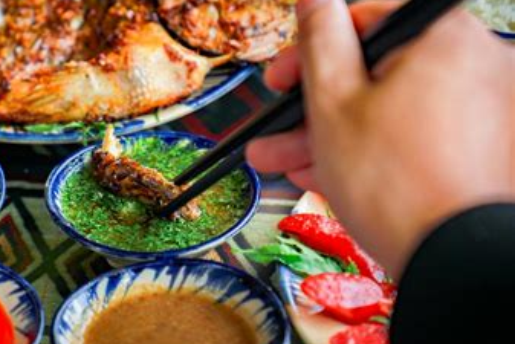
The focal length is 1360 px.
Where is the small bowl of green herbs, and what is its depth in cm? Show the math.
Position in the image: (139, 220)
Endpoints: (48, 205), (259, 199)
Apparent size = √((259 − 48)² + (205 − 199)²) = 211 px
Physical size ≈ 9.8 cm
Depth = focal length × physical size / apparent size = 1360 × 9.8 / 211 = 63.2 cm
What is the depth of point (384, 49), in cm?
47.2
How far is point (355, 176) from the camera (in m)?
0.463
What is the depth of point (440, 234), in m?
0.450
